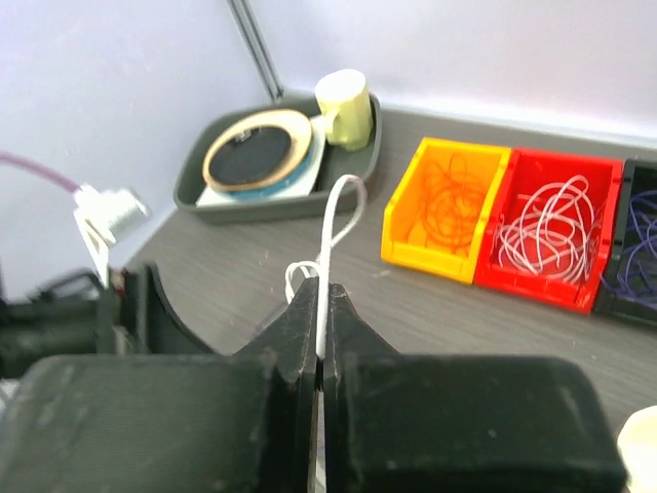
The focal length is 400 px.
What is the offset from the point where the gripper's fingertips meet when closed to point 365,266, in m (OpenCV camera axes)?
(0.052, 0.010, 0.409)

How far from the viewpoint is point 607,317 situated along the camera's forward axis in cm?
43.1

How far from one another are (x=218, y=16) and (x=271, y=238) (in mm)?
469

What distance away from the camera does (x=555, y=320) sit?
445 millimetres

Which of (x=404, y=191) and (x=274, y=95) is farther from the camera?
(x=274, y=95)

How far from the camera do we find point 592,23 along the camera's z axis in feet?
1.66

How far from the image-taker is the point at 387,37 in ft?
2.24

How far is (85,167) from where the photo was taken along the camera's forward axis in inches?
26.08

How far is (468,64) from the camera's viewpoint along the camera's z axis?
64.1 cm

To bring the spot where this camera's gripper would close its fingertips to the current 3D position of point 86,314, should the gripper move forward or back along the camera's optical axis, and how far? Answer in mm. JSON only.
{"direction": "forward", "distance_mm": 131}

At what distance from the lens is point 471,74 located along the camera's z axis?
65.1 centimetres

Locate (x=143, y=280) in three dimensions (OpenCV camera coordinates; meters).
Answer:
(-0.126, 0.023, 0.269)

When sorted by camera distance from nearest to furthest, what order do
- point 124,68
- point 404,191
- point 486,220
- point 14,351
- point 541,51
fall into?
1. point 14,351
2. point 486,220
3. point 404,191
4. point 541,51
5. point 124,68

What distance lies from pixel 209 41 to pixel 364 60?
0.996 feet

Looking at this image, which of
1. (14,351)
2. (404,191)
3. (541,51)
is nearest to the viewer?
(14,351)

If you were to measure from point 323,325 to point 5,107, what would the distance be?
674 mm

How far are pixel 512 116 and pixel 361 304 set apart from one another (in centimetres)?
41.9

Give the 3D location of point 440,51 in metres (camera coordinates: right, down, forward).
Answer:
(0.181, -0.316, 0.650)

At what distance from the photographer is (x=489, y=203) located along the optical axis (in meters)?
0.47

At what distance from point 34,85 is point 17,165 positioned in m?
0.12

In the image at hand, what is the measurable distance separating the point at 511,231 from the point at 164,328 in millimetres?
423

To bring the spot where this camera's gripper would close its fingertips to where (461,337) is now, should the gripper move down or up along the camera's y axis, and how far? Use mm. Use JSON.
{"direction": "down", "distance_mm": 88}

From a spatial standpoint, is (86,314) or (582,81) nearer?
(86,314)

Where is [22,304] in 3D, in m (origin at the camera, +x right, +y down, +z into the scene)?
(-0.212, 0.040, 0.274)

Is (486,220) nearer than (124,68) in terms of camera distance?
Yes

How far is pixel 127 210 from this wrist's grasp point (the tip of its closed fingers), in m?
0.21

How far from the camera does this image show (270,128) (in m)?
0.70
